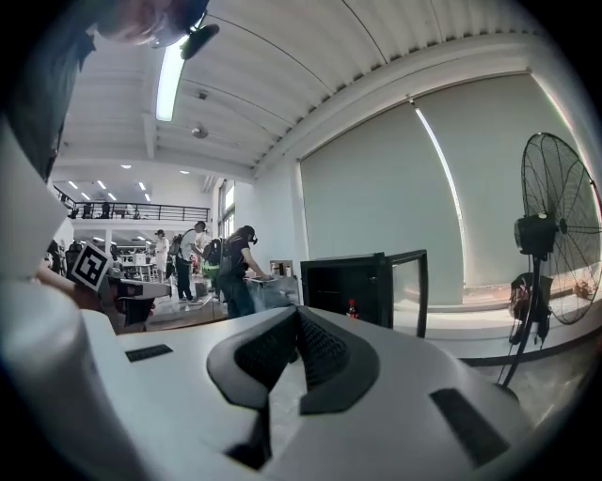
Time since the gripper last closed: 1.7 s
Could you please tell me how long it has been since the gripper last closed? It has been 1.7 seconds since the gripper last closed.
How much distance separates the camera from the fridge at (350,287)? 0.6 meters.
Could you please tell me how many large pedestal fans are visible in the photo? There is one large pedestal fan.
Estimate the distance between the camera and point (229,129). 1.7 meters.
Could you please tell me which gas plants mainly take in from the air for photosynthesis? Plants mainly take in carbon dioxide for photosynthesis.
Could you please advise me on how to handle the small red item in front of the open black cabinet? Grip it gently and keep it upright.
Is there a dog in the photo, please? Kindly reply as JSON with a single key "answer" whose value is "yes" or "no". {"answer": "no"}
